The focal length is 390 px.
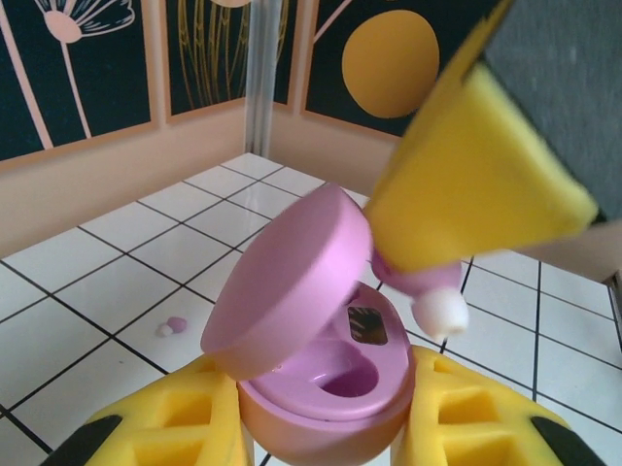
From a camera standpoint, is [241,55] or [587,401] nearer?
[587,401]

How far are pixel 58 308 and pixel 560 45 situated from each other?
480 millimetres

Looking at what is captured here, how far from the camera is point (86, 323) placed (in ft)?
1.310

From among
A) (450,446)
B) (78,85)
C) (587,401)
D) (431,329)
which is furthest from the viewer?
(78,85)

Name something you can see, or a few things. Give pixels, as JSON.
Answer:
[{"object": "open lilac charging case", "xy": [330, 387]}]

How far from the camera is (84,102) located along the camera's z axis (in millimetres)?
495

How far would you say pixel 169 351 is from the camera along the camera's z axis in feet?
1.264

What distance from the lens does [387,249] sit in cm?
8.3

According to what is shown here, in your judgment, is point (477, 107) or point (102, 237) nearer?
point (477, 107)

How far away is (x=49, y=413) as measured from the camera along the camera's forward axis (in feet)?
1.046

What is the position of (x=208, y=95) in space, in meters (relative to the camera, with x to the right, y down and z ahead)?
(-0.183, -0.254, 0.697)

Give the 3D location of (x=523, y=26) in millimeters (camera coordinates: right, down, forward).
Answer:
(36, -35, 64)

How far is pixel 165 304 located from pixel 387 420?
413mm

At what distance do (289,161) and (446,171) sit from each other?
2.649 ft

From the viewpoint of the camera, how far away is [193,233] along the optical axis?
1.837 feet

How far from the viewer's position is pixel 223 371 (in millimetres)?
75

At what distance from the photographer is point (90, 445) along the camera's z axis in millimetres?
55

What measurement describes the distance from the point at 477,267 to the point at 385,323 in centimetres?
56.0
